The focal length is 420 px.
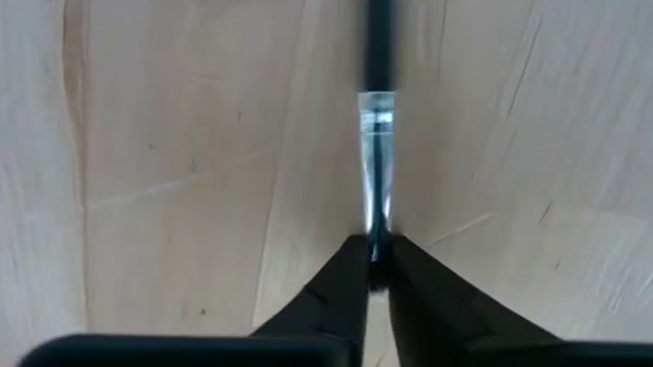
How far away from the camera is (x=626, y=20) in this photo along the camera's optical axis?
0.07 meters

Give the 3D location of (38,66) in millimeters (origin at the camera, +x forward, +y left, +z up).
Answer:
(84, 58, 23)

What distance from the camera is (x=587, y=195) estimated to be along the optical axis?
0.09 m

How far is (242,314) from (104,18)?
73 mm

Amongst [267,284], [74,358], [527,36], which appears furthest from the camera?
[267,284]

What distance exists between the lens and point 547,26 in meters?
0.07

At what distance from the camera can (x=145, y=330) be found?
11.0cm

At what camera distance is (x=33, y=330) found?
11.2cm

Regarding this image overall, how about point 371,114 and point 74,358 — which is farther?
point 371,114

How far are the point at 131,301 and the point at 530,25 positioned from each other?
0.11 metres

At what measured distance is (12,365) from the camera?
0.386 feet

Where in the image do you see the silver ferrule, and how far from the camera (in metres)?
(376,125), 0.085 metres

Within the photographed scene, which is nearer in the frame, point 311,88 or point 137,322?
point 311,88

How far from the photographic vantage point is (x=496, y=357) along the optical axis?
0.152ft

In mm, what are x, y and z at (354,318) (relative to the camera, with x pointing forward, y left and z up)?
(64, -4, -21)

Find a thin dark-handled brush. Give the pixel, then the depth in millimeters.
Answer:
[376, 21], 76 millimeters

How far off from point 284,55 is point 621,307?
99 millimetres

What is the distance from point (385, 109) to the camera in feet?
0.28

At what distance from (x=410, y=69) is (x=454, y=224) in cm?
3.6
